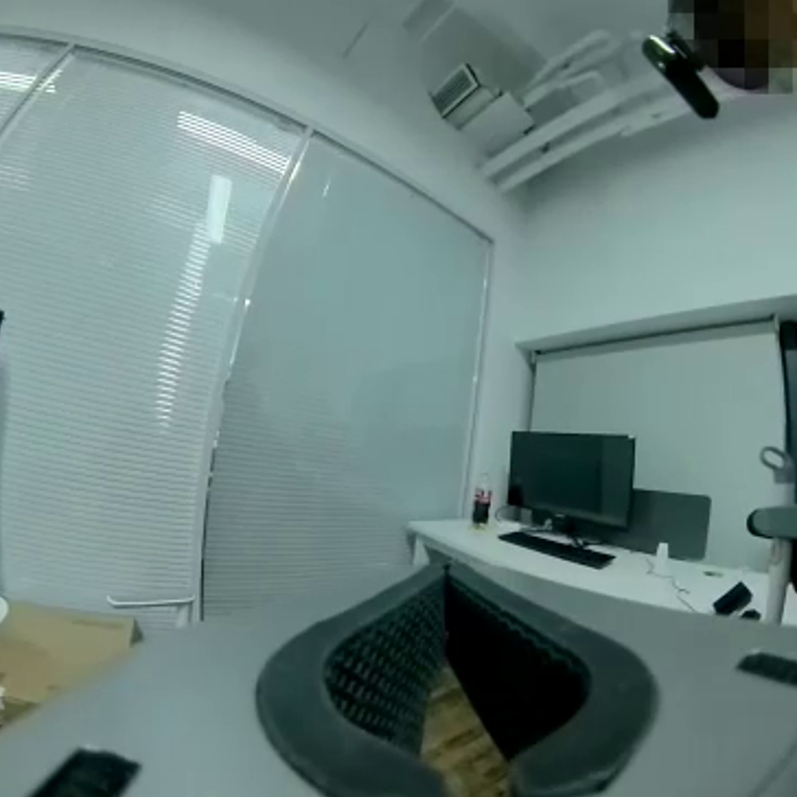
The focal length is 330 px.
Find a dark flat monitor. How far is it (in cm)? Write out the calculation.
Position in the image: (572, 476)
Edge pixels: (569, 517), (573, 434)
Size in the image = √((573 - 569)² + (517 - 434)²) = 83 px
Real size ≈ 35.5 cm
Distance from the camera = focal length × real size / size in the image = 330 × 35.5 / 83 = 141.1 cm
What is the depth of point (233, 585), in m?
0.96
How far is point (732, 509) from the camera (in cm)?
106.1
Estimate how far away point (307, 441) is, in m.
1.16
